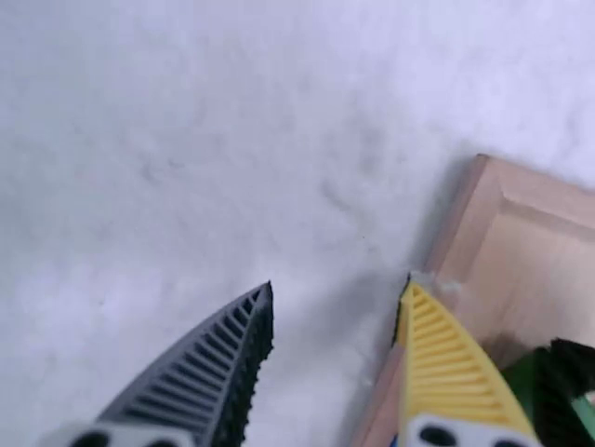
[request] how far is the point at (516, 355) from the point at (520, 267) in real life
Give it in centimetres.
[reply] 3.0 cm
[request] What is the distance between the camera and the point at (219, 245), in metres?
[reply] 0.131 m
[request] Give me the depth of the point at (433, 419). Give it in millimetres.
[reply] 72 mm
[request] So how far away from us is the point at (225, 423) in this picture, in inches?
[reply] 3.1 in
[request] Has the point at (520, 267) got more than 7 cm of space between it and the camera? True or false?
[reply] True
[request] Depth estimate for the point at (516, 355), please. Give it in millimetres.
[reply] 138 mm
